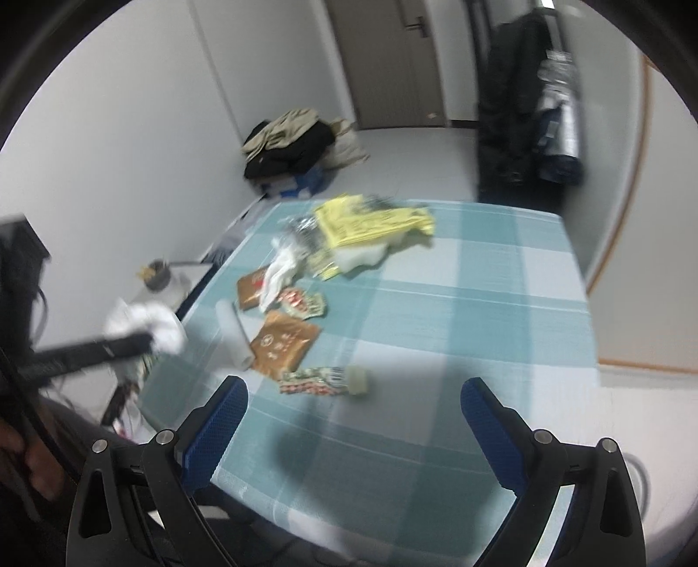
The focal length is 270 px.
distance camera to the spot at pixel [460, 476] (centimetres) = 13.9
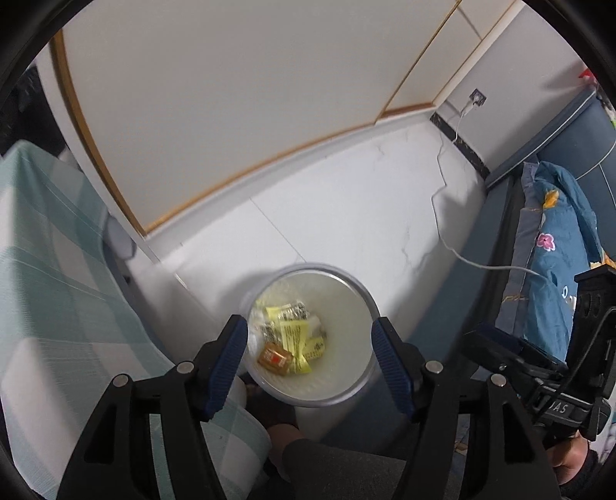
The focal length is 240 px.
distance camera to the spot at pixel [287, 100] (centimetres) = 35.7
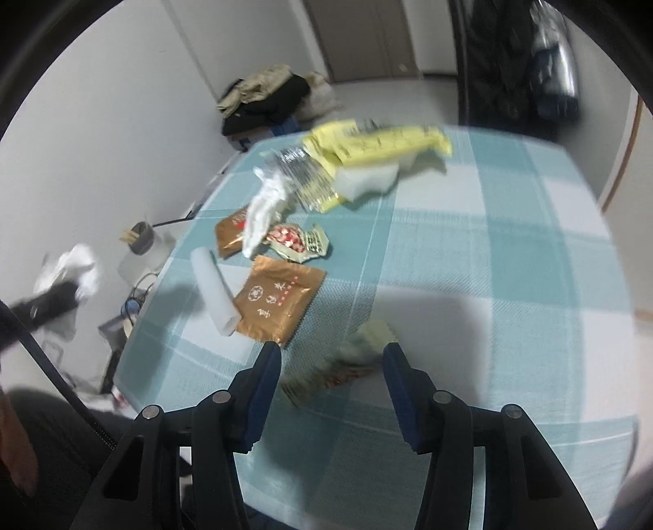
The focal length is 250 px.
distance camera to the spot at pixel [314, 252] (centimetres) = 17.7
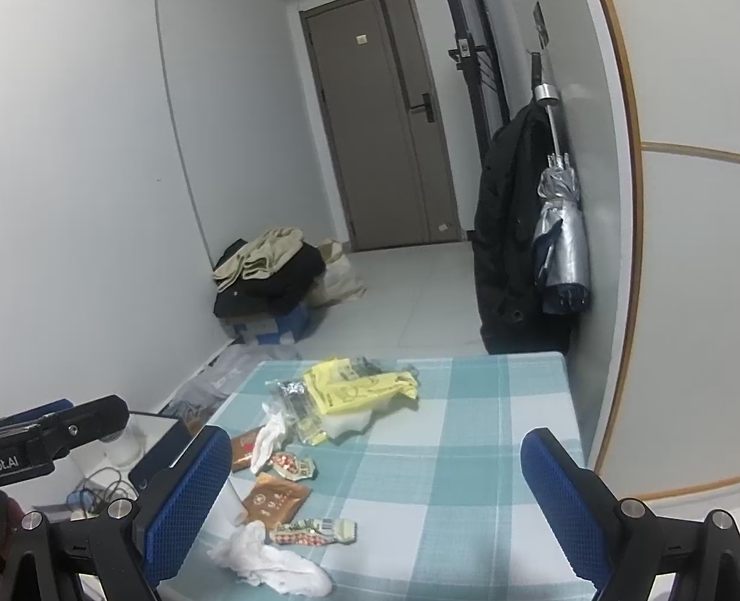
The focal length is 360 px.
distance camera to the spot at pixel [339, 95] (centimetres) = 237.1
